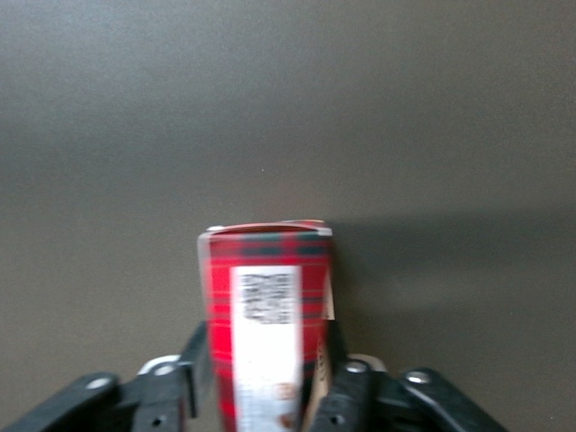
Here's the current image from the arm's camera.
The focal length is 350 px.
**Find the distance between the spot at <4, 236> and the camera. Round it. Answer in a sentence.**
It's about 22 cm away.

**What's the depth to the spot at <507, 193>? Round it. Answer in a sentence.**
Its depth is about 21 cm.

**Find the distance between the spot at <533, 145> and the camera. Round it. Tell me briefly.**
Maybe 21 cm.

